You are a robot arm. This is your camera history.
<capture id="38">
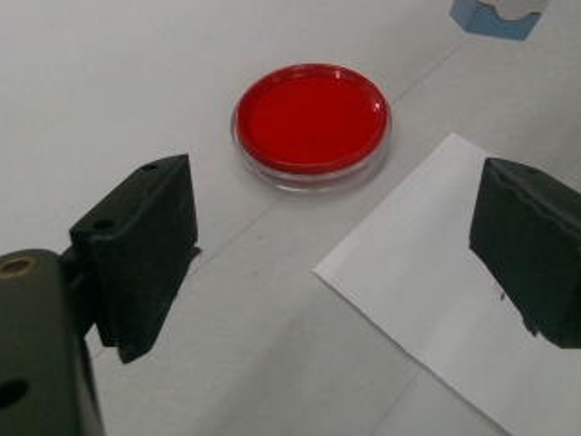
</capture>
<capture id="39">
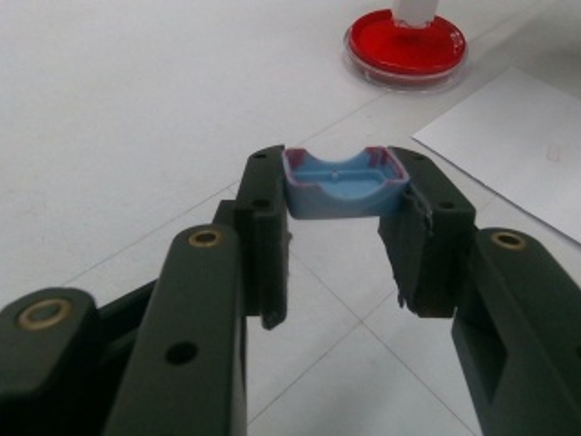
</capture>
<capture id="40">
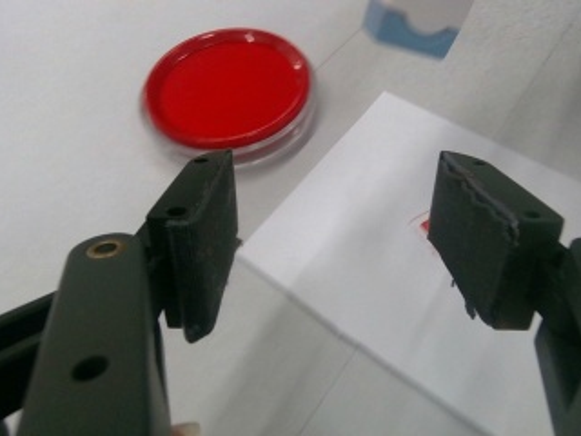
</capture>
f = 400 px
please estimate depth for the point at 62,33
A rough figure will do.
234 mm

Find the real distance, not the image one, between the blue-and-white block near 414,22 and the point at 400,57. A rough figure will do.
100 mm

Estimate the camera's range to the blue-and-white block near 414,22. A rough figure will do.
109 mm

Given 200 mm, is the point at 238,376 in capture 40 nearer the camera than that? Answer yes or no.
yes

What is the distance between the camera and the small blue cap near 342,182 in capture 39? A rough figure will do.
76 mm

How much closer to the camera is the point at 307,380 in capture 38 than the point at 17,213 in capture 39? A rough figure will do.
49 mm

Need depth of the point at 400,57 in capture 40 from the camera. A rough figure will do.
201 mm

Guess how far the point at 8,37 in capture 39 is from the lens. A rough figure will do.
287 mm

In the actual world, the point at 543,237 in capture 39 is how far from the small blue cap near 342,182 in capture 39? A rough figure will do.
147 mm

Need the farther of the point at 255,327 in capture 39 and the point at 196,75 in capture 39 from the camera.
the point at 196,75 in capture 39

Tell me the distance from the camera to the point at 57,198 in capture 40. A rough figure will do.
172 mm

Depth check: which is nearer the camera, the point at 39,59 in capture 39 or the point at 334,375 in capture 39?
the point at 334,375 in capture 39

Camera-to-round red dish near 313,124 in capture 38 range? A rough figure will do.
195 mm

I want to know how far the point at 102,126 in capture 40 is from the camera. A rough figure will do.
193 mm

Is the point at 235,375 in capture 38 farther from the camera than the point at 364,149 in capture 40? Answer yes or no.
no

